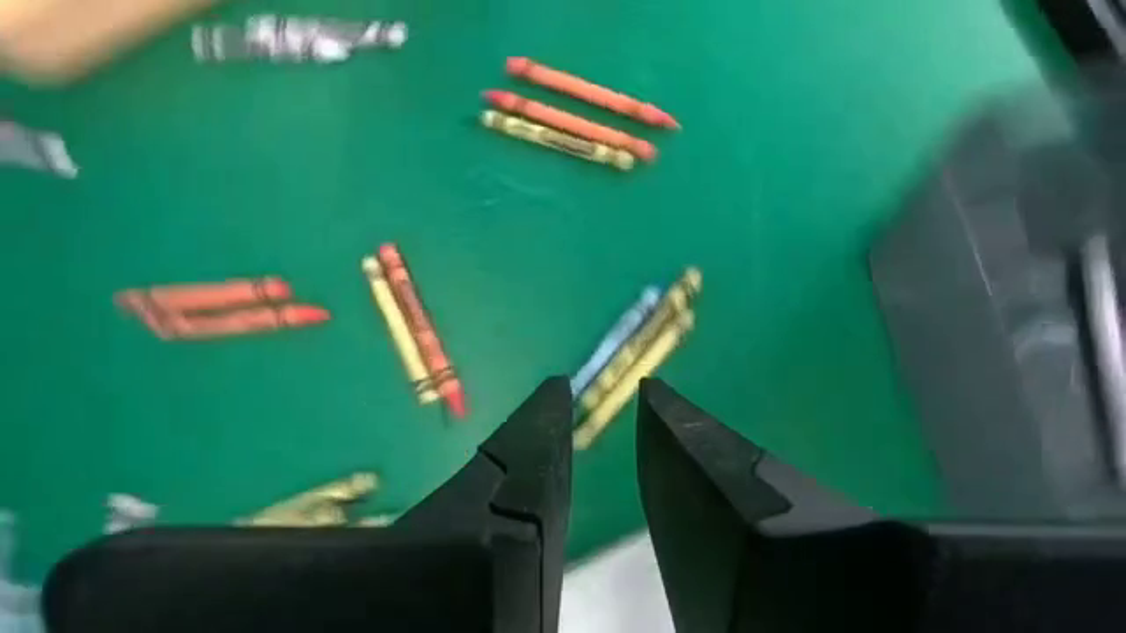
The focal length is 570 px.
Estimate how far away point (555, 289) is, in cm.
27.3
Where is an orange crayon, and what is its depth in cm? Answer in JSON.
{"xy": [525, 69], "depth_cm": 29.7}
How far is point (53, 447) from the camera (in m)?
0.28
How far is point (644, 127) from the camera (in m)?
0.28
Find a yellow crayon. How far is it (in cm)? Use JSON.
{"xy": [604, 155], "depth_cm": 28.1}
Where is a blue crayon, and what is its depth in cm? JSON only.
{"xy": [643, 308], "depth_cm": 26.1}
